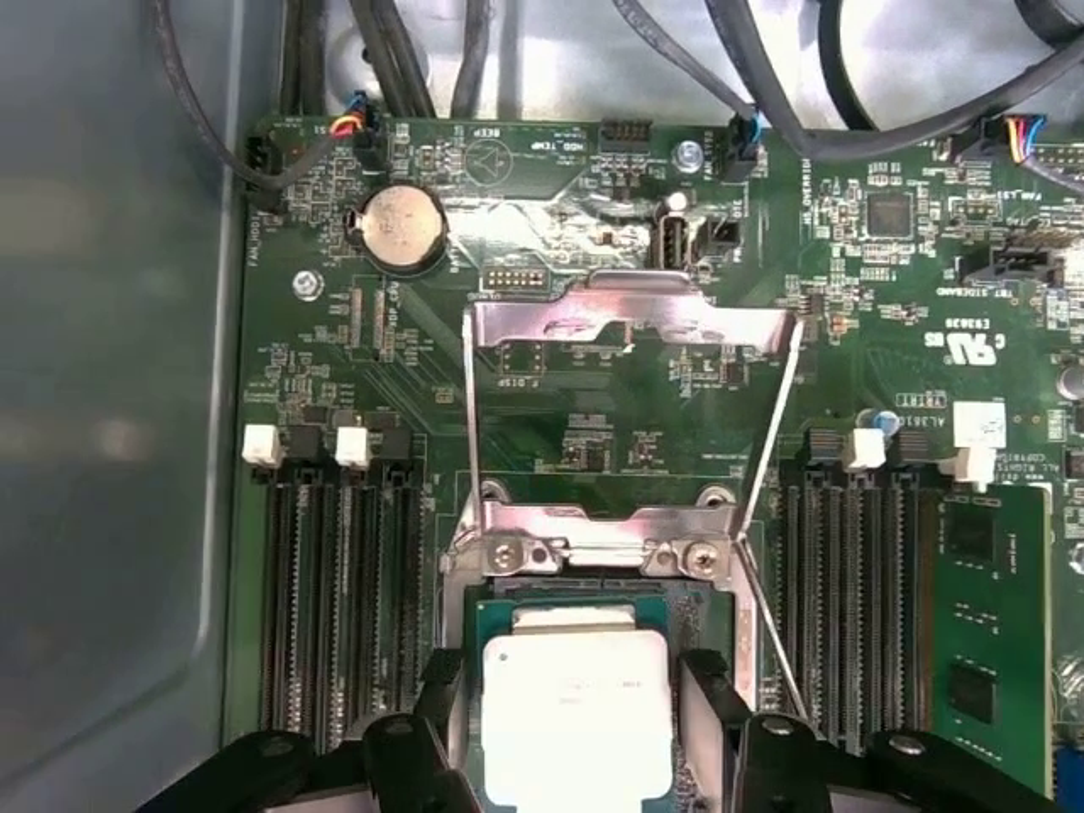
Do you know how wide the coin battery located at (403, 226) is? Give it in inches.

0.9 inches

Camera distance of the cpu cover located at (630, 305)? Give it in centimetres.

11.8 centimetres

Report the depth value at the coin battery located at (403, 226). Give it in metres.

0.163 metres

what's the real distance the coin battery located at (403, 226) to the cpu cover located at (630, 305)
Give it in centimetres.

7.2 centimetres

